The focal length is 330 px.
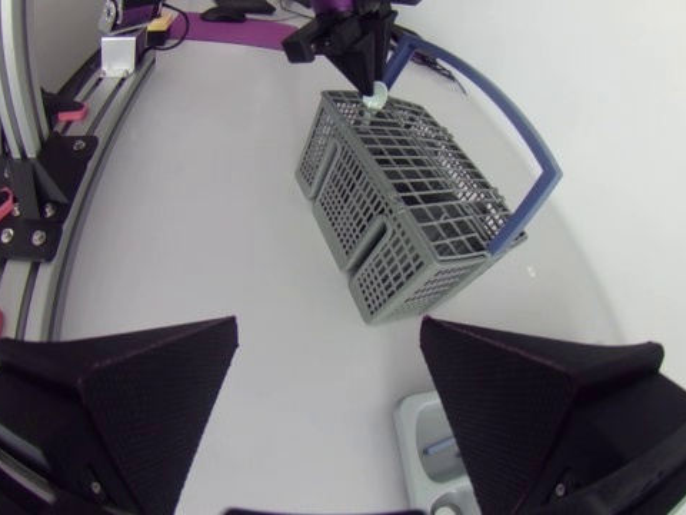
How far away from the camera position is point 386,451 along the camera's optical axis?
0.245 meters

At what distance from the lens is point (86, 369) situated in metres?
0.040

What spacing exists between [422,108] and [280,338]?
0.316 m

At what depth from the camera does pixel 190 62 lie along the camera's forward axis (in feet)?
1.574

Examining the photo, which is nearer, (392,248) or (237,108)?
(392,248)

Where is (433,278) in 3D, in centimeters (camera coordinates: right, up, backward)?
(7.0, -1.6, -24.5)

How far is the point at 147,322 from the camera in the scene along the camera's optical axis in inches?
9.13

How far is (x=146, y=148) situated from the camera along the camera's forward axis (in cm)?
33.1

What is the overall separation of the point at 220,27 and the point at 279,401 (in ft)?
2.661

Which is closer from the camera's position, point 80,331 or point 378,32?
point 80,331

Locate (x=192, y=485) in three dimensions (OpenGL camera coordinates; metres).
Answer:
(-0.107, -0.169, -0.175)

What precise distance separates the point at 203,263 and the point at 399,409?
21.5 cm

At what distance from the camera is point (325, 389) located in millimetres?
260

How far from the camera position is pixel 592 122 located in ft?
1.799

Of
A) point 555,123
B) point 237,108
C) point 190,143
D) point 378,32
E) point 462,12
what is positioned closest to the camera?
point 378,32

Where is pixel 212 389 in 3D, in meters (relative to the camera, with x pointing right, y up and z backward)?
(-0.038, -0.040, -0.086)

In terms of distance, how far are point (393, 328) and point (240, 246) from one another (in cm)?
17.2

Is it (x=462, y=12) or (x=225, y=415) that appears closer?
(x=225, y=415)

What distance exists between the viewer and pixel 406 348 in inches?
12.31

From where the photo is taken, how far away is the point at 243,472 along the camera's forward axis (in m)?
0.197

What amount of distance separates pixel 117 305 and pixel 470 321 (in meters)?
0.371

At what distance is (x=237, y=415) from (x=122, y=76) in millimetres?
457

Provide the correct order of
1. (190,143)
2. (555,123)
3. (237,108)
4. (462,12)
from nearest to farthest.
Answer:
(190,143), (237,108), (555,123), (462,12)
